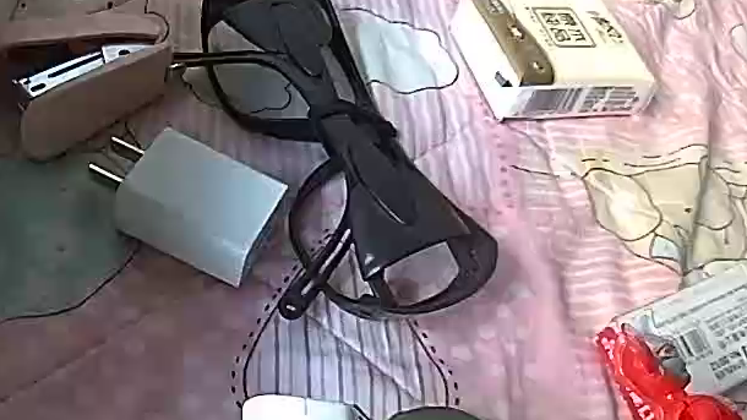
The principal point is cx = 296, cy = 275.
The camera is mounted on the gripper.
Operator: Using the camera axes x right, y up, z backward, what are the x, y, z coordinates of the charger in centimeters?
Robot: (-3.0, 2.3, -20.9)
